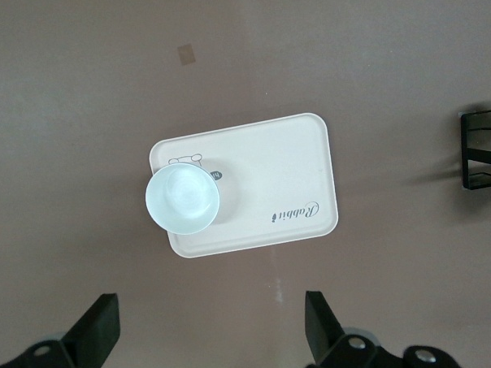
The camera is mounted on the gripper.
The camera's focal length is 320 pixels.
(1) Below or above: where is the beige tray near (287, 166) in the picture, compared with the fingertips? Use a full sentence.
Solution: In the picture, the beige tray near (287, 166) is above the fingertips.
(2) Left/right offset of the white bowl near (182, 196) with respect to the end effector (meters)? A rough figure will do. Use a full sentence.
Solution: Measured left/right from the fingertips, the white bowl near (182, 196) sits 0.08m left.
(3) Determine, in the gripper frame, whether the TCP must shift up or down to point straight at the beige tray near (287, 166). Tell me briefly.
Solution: Move up.
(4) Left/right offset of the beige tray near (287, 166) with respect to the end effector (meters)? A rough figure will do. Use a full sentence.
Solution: Measured left/right from the fingertips, the beige tray near (287, 166) sits 0.10m right.
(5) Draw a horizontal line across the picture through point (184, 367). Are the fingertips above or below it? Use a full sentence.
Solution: The fingertips appear above point (184, 367) in the picture.
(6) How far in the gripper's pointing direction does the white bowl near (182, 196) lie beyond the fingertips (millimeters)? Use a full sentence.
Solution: Along where the gripper points, the separation between its tips and the white bowl near (182, 196) is 384mm.
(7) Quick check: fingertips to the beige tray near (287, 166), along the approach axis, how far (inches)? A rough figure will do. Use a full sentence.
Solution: The remaining forward travel before the fingers are even with the beige tray near (287, 166) is 15in.
